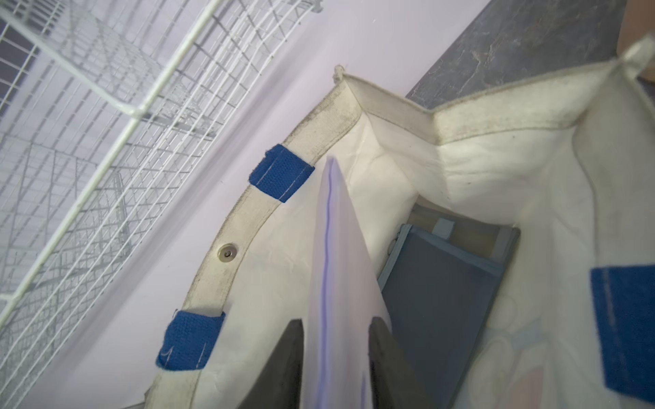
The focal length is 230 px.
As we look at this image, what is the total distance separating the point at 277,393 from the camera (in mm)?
60

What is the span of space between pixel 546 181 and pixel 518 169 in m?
0.01

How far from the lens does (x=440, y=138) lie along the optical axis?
0.395 feet

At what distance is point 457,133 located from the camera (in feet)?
0.38

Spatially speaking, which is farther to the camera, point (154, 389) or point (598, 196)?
point (154, 389)

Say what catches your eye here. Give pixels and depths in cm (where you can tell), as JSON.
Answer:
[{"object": "blue-grey pouch", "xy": [443, 283], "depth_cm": 26.7}, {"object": "pencil pouch", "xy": [337, 247]}]

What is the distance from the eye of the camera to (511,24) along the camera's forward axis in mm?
339

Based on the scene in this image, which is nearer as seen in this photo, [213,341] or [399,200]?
[213,341]

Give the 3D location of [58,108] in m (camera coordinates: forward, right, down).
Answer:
(0.202, -0.240, -0.077)

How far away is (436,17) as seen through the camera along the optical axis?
34.5 cm

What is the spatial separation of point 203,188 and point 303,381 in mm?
296

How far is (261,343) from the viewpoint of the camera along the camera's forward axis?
21.6 cm

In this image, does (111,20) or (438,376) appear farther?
(438,376)

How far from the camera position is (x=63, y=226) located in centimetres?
10.2

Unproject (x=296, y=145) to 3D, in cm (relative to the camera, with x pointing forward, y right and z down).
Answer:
(16.5, -2.3, -3.8)

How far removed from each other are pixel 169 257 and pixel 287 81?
0.973ft

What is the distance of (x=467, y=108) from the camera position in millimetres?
103

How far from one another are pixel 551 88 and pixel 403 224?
0.23m
